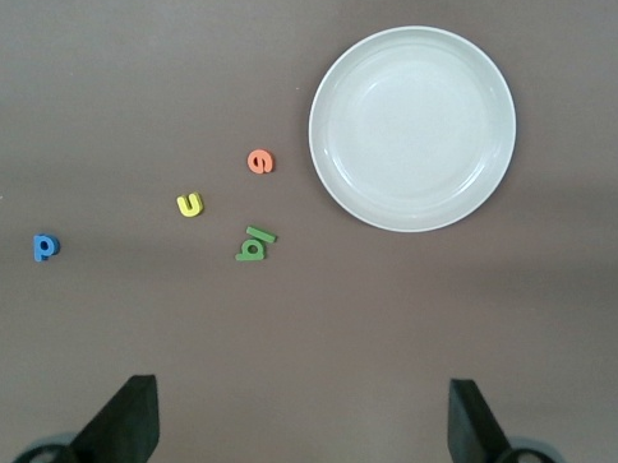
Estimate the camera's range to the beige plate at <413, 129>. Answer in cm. 48.6 cm
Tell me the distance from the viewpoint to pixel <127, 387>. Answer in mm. 144 mm
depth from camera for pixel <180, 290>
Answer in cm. 58.8 cm
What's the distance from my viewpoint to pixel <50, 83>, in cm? 53.6 cm
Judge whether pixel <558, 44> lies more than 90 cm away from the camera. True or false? false
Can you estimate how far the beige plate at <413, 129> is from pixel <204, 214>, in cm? 24.4 cm
